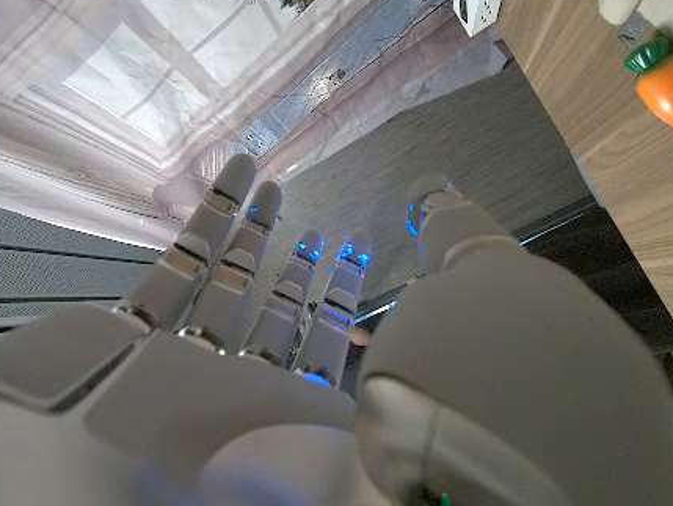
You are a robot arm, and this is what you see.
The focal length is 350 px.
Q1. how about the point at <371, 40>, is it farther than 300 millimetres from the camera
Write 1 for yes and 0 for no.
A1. 1

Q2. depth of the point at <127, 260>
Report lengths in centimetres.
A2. Approximately 171.4 centimetres.

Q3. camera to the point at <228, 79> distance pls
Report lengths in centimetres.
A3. Approximately 52.7 centimetres.

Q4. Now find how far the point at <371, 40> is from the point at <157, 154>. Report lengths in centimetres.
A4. Approximately 42.1 centimetres.

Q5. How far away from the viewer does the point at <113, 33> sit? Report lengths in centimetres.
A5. Approximately 38.4 centimetres.

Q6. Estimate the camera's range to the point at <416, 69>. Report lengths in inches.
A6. Approximately 30.2 inches.

